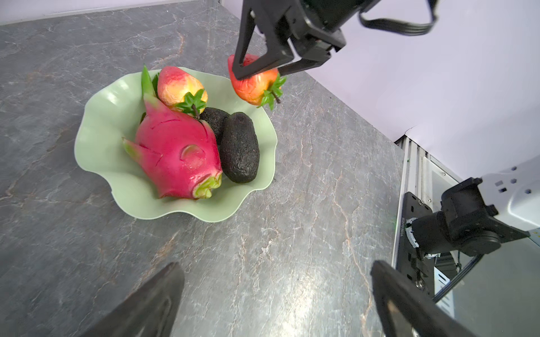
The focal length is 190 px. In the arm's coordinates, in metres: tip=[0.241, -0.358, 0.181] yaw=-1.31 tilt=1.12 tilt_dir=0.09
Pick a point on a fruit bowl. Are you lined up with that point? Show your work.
Fruit bowl: pixel (102, 116)
Where the gripper would land if lowered vertically: (222, 297)
Error right in the image ≈ -0.167 m
Error up in the image ≈ 0.156 m
Image right, in the arm's axes = (cos(yaw), sin(yaw)) = (cos(-1.31), sin(-1.31)) = (0.258, -0.966)
Image up, in the arm's axes = (-sin(yaw), cos(yaw)) = (0.966, 0.258)
Move = error right × image right + error up × image up = -0.167 × (0.258, -0.966) + 0.156 × (0.966, 0.258) = (0.108, 0.202) m
Goal = tip + move = (0.241, -0.358) + (0.108, 0.202) = (0.349, -0.156) m
Distance to move = √(0.108² + 0.202²) = 0.229 m
Lined up (within 0.02 m)? 0.229 ≥ 0.02, so no
